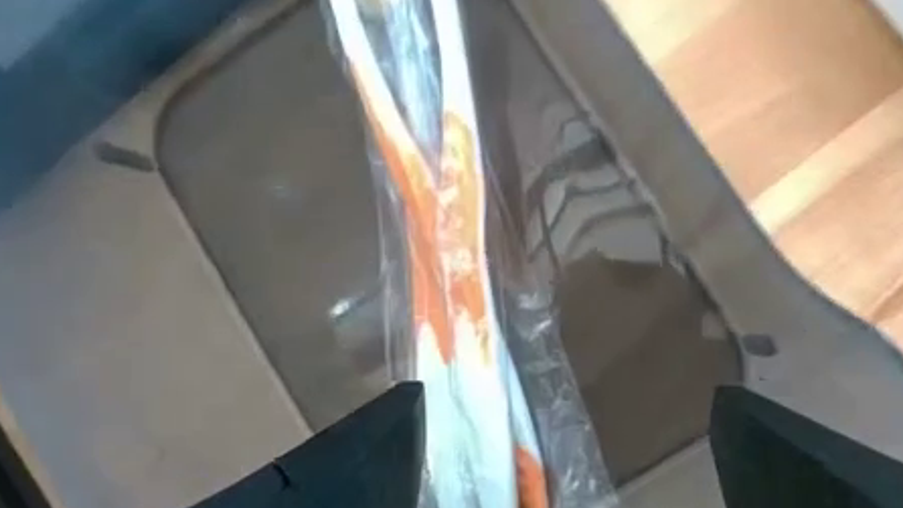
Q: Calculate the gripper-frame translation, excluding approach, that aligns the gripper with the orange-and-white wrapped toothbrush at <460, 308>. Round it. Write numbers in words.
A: Two centimetres to the left, zero centimetres up.
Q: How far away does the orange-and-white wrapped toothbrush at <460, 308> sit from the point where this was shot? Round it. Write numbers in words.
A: Fifteen centimetres.
